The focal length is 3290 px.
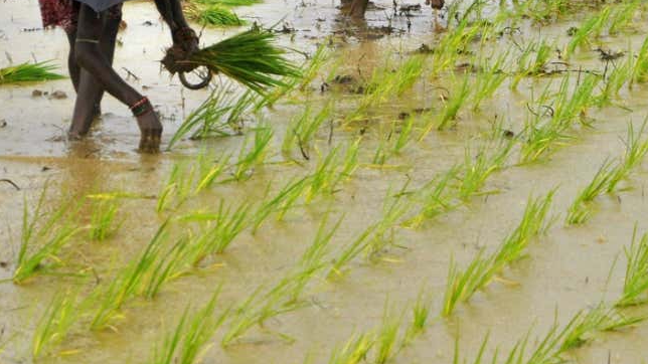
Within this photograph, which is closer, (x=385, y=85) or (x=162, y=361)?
(x=162, y=361)

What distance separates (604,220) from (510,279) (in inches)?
40.1

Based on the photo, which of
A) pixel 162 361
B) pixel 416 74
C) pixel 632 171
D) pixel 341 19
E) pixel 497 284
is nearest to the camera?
pixel 162 361

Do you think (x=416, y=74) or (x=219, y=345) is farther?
(x=416, y=74)

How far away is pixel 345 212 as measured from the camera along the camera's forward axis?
10.0 metres

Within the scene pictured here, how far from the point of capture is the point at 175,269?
8.74 metres

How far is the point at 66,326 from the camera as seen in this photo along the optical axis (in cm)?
768

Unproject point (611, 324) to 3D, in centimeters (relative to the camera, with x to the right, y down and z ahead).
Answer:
(71, 35, 813)

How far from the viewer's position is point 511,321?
27.2ft

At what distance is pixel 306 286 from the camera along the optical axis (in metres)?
8.74

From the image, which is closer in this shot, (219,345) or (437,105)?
(219,345)

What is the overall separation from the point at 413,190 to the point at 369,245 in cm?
118

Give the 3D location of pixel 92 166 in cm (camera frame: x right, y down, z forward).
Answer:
(-78, -5, 1100)

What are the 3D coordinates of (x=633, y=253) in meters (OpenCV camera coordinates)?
(0.86, 0.20, 9.15)

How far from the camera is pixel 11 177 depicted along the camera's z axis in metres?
10.7

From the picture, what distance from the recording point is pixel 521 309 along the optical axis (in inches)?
332

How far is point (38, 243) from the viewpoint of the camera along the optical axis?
9.30 metres

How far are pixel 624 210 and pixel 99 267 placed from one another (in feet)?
5.92

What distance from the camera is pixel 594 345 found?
7.97 metres

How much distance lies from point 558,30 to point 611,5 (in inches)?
16.1

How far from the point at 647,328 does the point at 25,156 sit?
353 cm

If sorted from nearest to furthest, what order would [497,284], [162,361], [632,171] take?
[162,361]
[497,284]
[632,171]

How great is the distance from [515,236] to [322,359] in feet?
4.17
